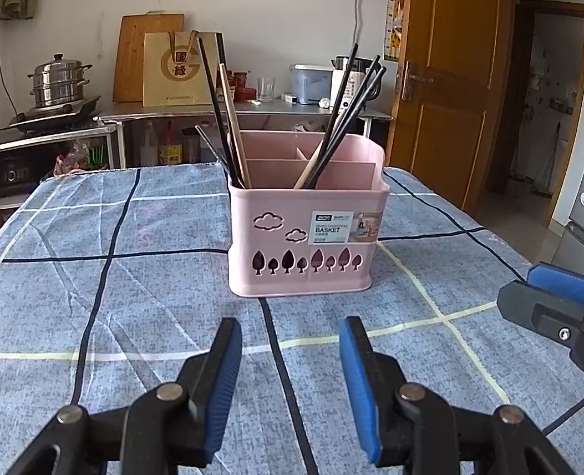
pixel [369, 29] depth (from camera) ... 156.8 cm
depth to pixel [120, 172] ... 57.5 cm
camera depth of pixel [454, 331] ... 29.5 cm
farthest of pixel [91, 106] and pixel [311, 5] ... Pixel [311, 5]
pixel [350, 417] vs pixel [385, 241] farther ... Pixel [385, 241]
